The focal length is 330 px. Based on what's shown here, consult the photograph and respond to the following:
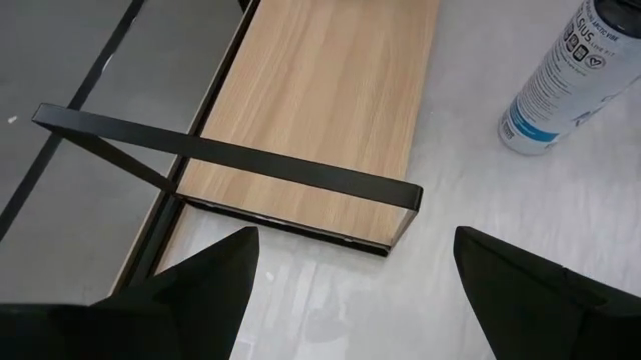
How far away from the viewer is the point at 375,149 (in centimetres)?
28.3

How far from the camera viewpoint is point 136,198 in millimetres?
1109

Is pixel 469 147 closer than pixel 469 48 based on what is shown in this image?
Yes

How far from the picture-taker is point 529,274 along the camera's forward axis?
0.071 meters

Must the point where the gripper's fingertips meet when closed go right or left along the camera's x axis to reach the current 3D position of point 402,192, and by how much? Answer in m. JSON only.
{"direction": "right", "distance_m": 0.021}

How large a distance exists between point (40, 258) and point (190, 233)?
114.3 centimetres

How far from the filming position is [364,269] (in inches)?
11.63

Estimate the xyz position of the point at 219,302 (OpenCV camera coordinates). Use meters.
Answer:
(-0.025, 0.029, 0.077)

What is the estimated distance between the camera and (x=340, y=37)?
0.332m

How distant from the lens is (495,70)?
13.94 inches

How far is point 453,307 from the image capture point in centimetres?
27.6

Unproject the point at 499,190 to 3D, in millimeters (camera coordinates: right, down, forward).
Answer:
(168, 7, 308)

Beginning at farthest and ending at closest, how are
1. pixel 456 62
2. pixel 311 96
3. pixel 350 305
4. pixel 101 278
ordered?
pixel 101 278, pixel 456 62, pixel 311 96, pixel 350 305

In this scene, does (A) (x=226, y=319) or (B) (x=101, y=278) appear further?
(B) (x=101, y=278)

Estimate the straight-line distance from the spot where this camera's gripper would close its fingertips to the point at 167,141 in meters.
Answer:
0.100

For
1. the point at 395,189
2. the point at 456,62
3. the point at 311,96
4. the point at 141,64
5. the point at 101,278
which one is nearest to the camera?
the point at 395,189

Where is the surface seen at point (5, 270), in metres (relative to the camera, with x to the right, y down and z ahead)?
(-1.082, 0.298, 1.094)

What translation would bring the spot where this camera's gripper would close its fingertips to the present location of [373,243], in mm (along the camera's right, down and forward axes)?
(29, 29, 148)

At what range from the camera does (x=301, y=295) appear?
293mm

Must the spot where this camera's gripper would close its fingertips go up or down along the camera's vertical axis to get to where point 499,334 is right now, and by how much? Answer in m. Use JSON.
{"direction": "down", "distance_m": 0.020}

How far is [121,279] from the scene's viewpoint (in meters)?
0.299

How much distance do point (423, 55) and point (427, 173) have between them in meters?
0.115

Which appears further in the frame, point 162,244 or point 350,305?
point 162,244

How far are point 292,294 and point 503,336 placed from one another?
0.769ft

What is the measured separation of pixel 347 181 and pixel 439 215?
0.658ft

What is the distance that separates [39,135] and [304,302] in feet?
4.735

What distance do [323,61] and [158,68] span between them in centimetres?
122.7
